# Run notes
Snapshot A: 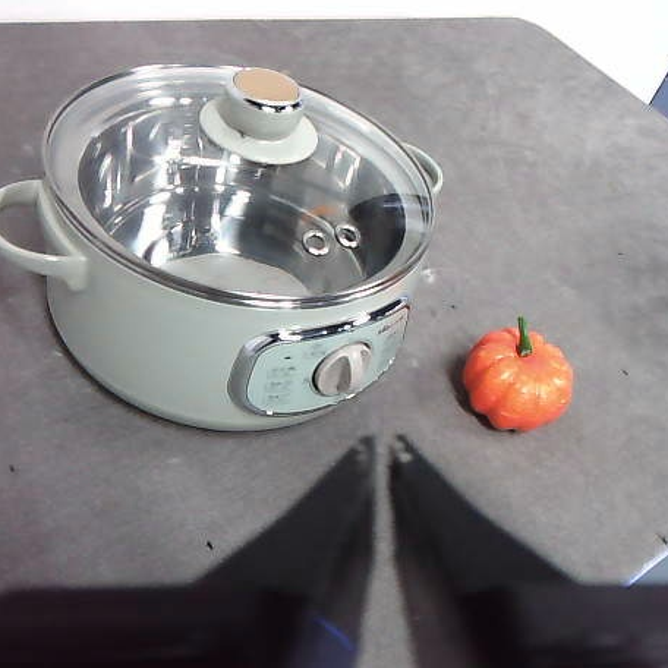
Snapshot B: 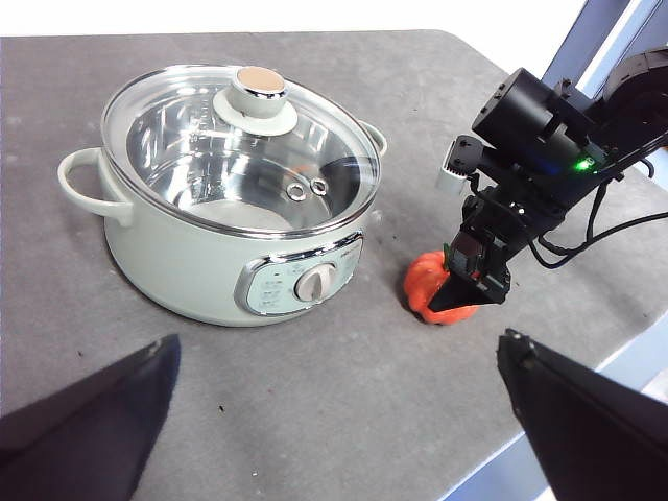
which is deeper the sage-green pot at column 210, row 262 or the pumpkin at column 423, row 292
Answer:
pumpkin
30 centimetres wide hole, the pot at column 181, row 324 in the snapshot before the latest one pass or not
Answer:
Yes.
